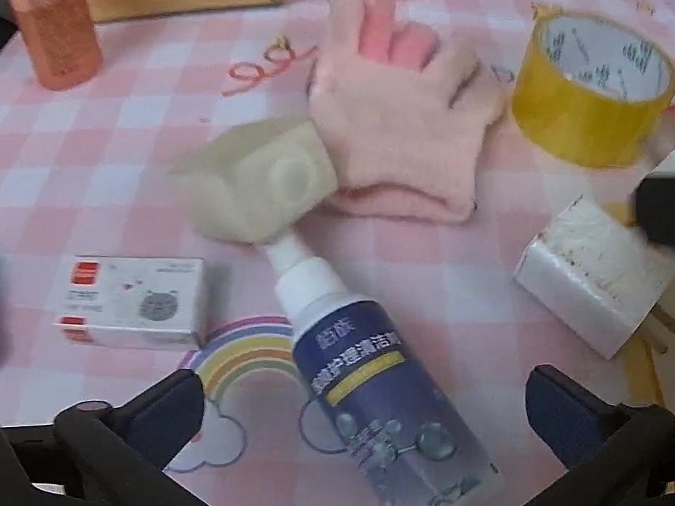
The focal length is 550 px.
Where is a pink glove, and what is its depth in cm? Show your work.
Location: (405, 108)
Endpoints: (310, 90), (485, 133)
Size in the image = √((485 - 310)² + (133 - 90)²) = 180 px
Actual size ≈ 8.5 cm
Distance = focal length × actual size / size in the image = 550 × 8.5 / 180 = 26.0 cm
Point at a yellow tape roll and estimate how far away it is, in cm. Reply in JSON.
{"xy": [613, 69], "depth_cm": 29.3}
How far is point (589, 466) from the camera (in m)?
0.074
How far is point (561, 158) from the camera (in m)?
0.260
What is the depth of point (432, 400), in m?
0.151
